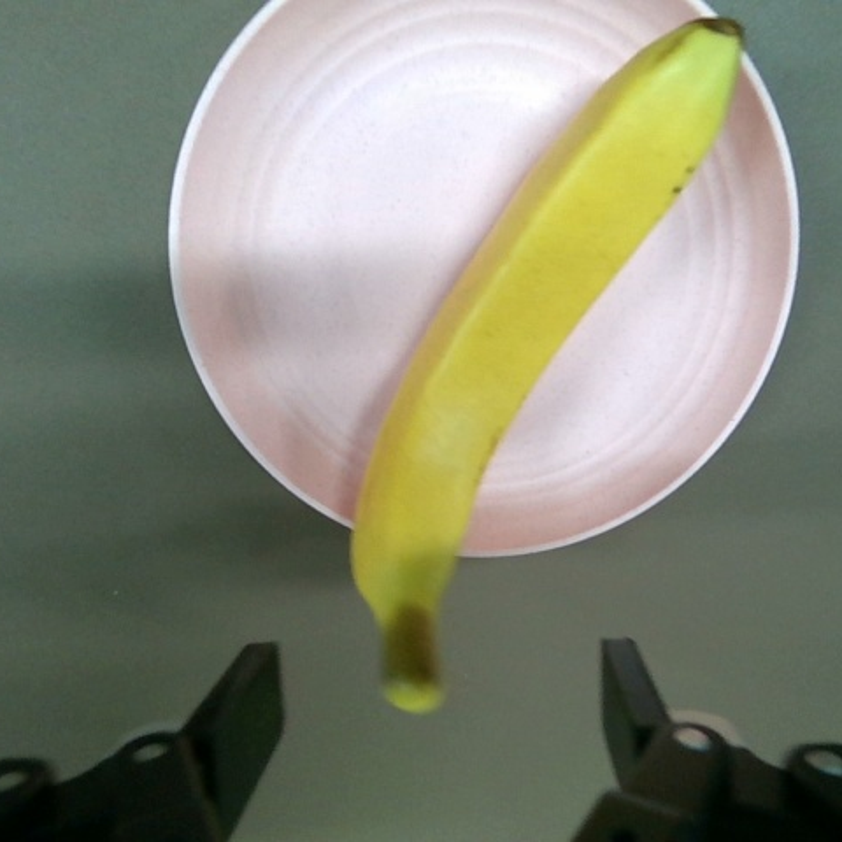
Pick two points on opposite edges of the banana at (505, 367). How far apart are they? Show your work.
Actual size ≈ 20.2 cm
Edge pixels: (379, 627), (667, 35)
Size in the image = √((667 - 379)² + (627 - 35)²) = 658 px
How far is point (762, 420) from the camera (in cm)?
25.8
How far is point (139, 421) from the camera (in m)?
0.25
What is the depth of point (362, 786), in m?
0.31
